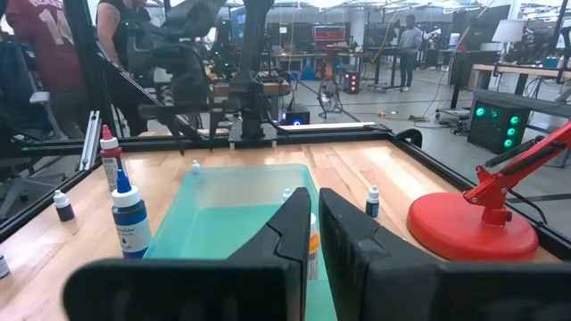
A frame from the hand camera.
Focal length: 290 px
Would shifting the gripper slightly rightward, as seen by the camera, bring it nearer to the red-capped bottle at (111, 152)?
no
If I tell the robot to shift its gripper leftward in the camera frame, will that help it reach the red-capped bottle at (111, 152)?
yes
After a vertical flip (top swapped with bottom), which half of the image would the tall blue bottle at (129, 209) be in, right or left?
left
If this image were spun half a turn, would the gripper appear right of the tall blue bottle at (129, 209)?
no
